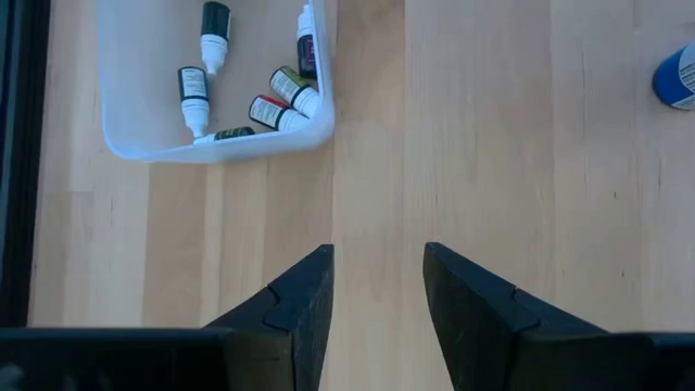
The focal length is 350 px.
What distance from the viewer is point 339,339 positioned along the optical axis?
228mm

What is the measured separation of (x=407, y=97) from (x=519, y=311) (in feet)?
0.624

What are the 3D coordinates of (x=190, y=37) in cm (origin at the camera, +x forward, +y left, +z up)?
(26.7, 12.3, 12.4)

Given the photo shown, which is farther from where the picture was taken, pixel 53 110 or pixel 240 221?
pixel 53 110

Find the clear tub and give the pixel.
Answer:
[129, 147]

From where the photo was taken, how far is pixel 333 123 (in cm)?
23.4

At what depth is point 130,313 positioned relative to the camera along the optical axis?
0.258 m

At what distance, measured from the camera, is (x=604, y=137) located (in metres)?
0.208

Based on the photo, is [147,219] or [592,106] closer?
[592,106]

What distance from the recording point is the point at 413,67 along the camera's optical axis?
0.234m

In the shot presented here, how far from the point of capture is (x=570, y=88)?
21.4 centimetres

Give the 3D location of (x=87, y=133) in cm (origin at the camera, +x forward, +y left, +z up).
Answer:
(27.8, 21.0, 5.3)

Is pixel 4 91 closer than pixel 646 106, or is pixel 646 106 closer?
pixel 646 106

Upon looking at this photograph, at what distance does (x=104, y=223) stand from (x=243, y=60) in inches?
6.47

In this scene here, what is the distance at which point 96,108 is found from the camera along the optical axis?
27.9 cm

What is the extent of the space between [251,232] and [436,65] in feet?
0.553

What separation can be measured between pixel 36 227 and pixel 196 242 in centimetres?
14.4

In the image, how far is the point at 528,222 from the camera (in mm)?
213
